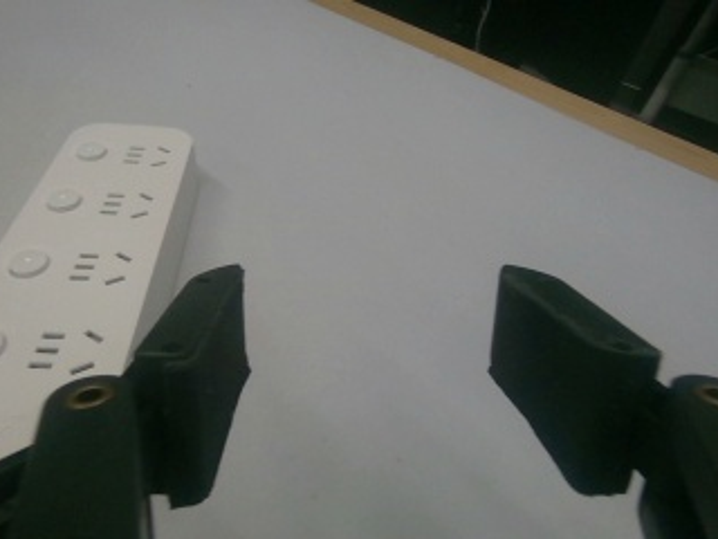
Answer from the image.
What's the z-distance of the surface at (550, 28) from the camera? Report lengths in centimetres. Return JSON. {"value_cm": 175.1}
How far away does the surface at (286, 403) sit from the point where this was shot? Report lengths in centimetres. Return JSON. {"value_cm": 20.2}
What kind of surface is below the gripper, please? It is a plain, pale grey or white tabletop with a light wood-coloured edge.
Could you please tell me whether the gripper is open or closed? The gripper is open.
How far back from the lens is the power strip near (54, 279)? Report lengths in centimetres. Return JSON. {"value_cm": 18.6}
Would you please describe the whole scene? Two dark gripper fingers reach over a plain, pale tabletop with a wood-coloured edge. A white power strip with several sockets and round buttons lies on the left, and the area beyond the table's edge is dark.
